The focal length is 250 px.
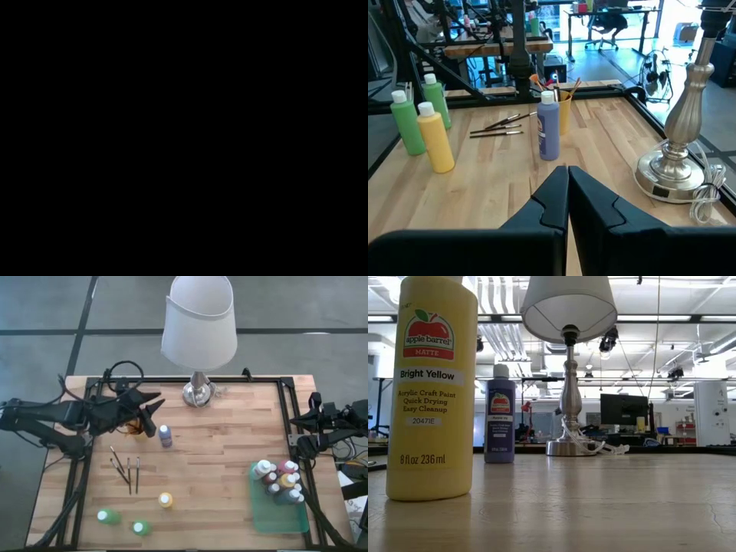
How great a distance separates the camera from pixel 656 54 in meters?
2.521

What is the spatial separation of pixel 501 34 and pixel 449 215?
153.0 cm

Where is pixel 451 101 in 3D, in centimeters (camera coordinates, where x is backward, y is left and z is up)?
(-88.6, 35.8, 13.0)

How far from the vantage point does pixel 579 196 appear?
0.084 meters

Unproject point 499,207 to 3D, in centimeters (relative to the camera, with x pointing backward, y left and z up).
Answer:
(-47.6, 9.9, -13.2)

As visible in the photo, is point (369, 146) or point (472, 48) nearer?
point (472, 48)

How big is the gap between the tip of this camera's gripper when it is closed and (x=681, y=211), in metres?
0.426

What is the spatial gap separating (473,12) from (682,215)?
76.63 inches

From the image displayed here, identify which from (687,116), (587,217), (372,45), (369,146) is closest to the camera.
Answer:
(587,217)

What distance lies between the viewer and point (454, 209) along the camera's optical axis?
472 millimetres

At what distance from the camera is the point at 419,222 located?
1.467 feet

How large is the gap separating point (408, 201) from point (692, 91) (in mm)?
560

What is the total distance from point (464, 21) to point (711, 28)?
1.793m

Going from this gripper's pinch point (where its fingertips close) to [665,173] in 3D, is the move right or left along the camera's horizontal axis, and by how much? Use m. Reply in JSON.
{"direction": "right", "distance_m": 0.207}

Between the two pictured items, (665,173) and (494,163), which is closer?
(665,173)

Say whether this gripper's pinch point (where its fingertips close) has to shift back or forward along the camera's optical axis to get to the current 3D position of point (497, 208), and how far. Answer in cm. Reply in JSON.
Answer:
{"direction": "forward", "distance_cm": 36.5}

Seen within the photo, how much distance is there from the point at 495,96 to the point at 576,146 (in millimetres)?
439

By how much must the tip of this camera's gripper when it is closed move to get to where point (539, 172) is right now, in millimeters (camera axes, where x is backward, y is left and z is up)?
(-454, 37, -58)

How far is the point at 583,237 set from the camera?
0.081 meters

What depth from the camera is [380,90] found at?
3496mm

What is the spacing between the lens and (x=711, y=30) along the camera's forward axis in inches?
13.92

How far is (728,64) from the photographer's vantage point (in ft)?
9.754

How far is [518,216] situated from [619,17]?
4.473 m

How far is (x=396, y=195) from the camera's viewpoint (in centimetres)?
50.6

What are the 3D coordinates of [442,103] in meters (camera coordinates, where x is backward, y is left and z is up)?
(-0.699, 0.308, 0.096)

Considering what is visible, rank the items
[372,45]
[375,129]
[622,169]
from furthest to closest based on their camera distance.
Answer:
[372,45] → [375,129] → [622,169]

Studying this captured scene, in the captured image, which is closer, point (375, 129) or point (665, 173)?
point (665, 173)
